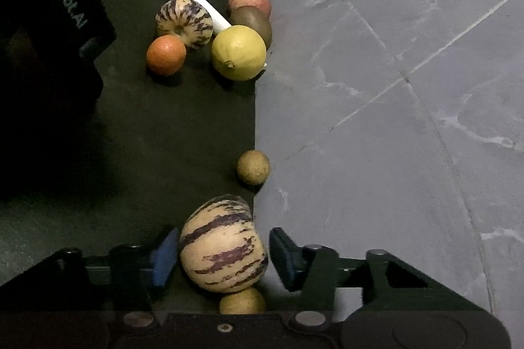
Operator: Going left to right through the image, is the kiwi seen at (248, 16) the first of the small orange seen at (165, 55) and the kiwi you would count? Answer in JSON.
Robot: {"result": "no"}
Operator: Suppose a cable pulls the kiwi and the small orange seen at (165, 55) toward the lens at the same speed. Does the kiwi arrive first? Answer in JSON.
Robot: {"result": "no"}
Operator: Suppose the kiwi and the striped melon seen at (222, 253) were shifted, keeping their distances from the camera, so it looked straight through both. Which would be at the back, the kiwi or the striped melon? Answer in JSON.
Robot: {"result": "the kiwi"}
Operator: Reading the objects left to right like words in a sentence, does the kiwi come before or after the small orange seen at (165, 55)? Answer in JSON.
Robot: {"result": "after"}
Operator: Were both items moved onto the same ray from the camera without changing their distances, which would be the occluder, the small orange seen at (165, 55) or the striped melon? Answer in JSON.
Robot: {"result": "the striped melon"}
